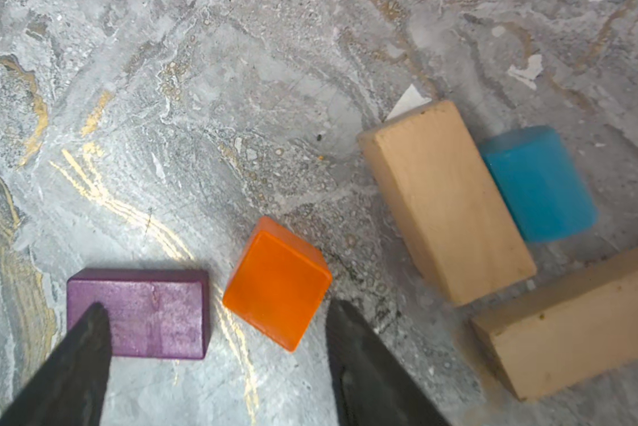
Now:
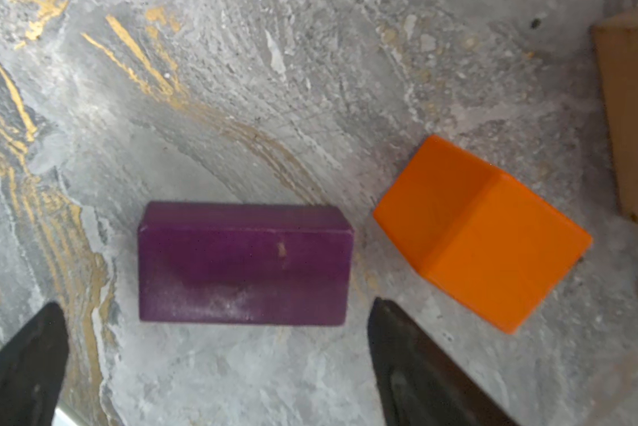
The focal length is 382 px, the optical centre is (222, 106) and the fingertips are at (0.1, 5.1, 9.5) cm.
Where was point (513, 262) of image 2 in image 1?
[281, 295]
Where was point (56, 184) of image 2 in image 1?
[28, 257]
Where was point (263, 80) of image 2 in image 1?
[152, 183]
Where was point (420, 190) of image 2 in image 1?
[245, 253]
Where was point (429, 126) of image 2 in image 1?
[262, 210]
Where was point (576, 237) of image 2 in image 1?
[318, 273]
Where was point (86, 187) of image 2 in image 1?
[46, 259]
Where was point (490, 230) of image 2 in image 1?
[261, 272]
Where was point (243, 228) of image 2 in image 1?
[130, 286]
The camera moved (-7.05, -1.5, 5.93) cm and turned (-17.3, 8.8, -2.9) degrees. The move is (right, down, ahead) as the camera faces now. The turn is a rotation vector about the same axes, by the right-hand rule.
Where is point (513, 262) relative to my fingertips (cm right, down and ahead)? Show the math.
In image 1: (281, 295)
Lens distortion: small
Without the rotation = (281, 295) rotated by (17.3, -8.8, 2.9) degrees = (213, 166)
Parallax in x = 213 - 513 = -300 px
Pixels from centre = 213 - 222 = -9 px
Depth = (focal length · move right - pixels from centre · move ahead) / parallax = (382 · (-7.05) - (-9) · 5.93) / (-300) = (-2693.1 - (-53.37)) / (-300) = -2639.73 / (-300) = 8.8 cm
Right of the camera ≈ 6.7 cm
Down from the camera ≈ 3.4 cm
From the fingertips = (right, down, depth) - fingertips = (6.7, 3.4, 8.8) - (0.1, 5.1, 9.5) = (6.6, -1.7, -0.7) cm
Between the fingers? no
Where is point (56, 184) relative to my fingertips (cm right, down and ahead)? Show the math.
In image 1: (28, 257)
Lens distortion: small
Without the rotation = (28, 257) rotated by (17.3, -8.8, 2.9) degrees = (-41, 131)
Parallax in x = -41 - 56 = -97 px
Pixels from centre = -41 - 222 = -263 px
Depth = (focal length · move right - pixels from centre · move ahead) / parallax = (382 · (-7.05) - (-263) · 5.93) / (-97) = (-2693.1 - (-1559.59)) / (-97) = -1133.51 / (-97) = 11.7 cm
Right of the camera ≈ -5.1 cm
Down from the camera ≈ 2.2 cm
From the fingertips = (right, down, depth) - fingertips = (-5.1, 2.2, 11.7) - (0.1, 5.1, 9.5) = (-5.2, -2.9, 2.2) cm
Between the fingers? no
